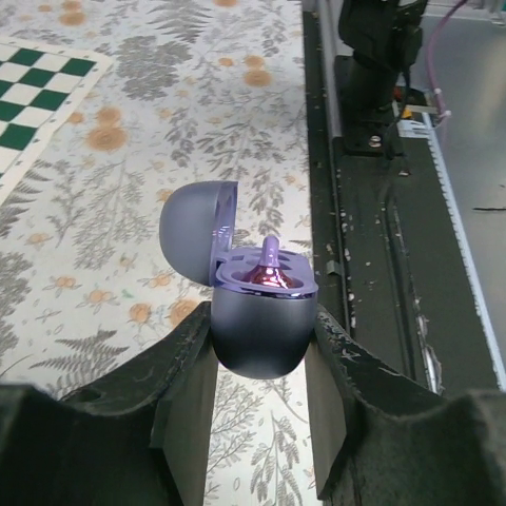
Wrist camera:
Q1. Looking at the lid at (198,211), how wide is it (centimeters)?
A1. 1.8

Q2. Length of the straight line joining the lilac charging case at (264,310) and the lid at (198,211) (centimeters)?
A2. 2.8

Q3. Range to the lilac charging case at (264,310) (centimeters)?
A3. 10.8

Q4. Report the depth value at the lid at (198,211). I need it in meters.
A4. 0.108

